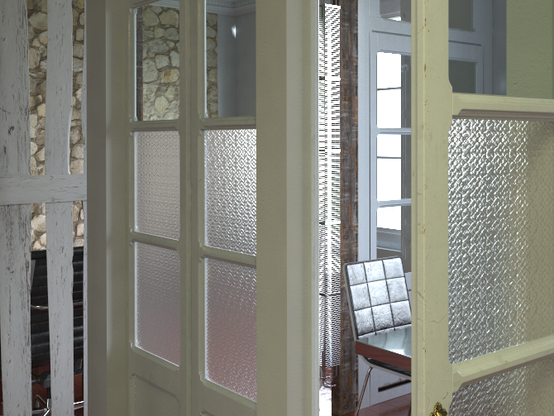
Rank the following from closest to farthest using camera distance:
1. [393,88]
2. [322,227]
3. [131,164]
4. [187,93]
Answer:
1. [187,93]
2. [131,164]
3. [322,227]
4. [393,88]

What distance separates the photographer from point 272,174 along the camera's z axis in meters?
2.03

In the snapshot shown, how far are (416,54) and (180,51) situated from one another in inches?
61.1

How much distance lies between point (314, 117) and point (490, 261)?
89cm

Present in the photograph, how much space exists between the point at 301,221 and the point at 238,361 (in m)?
0.60

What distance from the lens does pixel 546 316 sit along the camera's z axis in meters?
1.36

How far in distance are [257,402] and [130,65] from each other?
1.41m

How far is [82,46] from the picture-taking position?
617 cm

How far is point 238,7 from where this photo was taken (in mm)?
2270

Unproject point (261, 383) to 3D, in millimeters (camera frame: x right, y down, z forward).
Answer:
(-44, 494, 2125)

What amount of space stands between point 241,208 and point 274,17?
0.63 m

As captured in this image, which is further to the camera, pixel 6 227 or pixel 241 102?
pixel 6 227

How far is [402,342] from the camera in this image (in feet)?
10.7

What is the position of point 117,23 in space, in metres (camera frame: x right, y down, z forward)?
(-0.63, -0.72, 2.82)

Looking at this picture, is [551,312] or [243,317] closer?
[551,312]

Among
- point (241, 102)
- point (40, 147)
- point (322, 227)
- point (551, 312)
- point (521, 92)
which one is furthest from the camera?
point (40, 147)

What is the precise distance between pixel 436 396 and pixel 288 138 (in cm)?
98

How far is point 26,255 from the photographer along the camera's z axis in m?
3.11

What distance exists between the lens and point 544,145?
1322 mm

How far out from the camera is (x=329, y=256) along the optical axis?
4.06 meters

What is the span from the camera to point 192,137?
98.3 inches

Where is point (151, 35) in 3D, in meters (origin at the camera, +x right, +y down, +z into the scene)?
(-0.47, -0.65, 2.71)

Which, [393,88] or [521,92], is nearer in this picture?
[521,92]
